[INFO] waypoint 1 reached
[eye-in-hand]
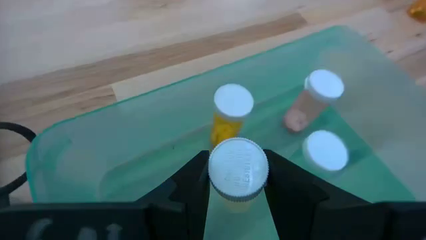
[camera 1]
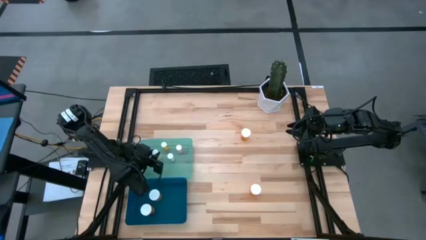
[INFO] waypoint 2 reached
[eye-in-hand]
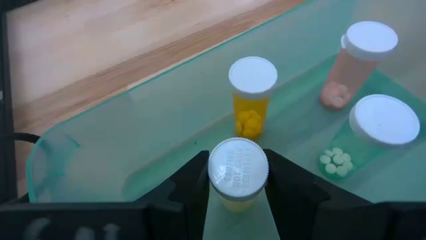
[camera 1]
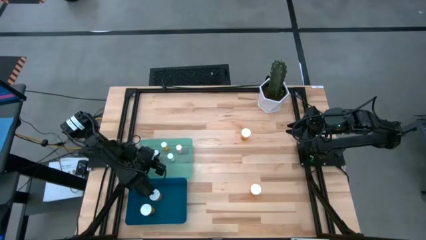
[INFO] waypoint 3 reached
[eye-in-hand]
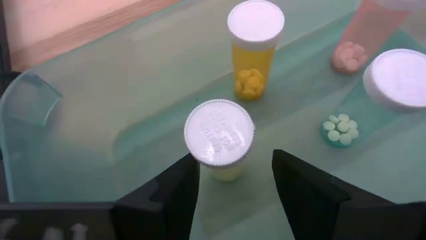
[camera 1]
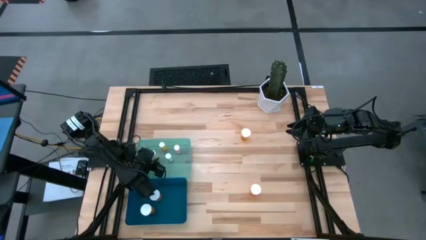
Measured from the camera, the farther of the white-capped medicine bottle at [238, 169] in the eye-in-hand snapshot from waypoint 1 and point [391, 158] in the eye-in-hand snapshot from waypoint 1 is point [391, 158] in the eye-in-hand snapshot from waypoint 1.
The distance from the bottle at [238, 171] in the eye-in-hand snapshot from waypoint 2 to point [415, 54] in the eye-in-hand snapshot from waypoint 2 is 21.6cm.
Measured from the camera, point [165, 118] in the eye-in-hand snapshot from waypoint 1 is 20.8cm away.
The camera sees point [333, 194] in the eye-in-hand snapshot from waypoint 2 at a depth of 6.1cm.
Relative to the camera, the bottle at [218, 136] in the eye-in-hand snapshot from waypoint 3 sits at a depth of 8.8cm.
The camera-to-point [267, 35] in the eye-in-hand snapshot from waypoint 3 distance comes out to 10.3cm.
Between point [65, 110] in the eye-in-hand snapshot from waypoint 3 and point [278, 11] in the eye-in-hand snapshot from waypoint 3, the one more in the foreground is point [278, 11] in the eye-in-hand snapshot from waypoint 3.
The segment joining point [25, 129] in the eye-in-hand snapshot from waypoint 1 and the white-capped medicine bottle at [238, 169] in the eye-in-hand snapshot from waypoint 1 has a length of 20.5cm.
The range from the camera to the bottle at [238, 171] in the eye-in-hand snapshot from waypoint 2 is 9.7cm.
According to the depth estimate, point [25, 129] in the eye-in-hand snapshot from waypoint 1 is 19.1cm from the camera.
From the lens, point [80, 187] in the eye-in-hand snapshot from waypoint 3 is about 14.6cm away.
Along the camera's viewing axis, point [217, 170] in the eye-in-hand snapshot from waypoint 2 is 9.8cm out.
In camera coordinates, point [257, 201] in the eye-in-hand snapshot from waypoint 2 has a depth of 14.7cm.
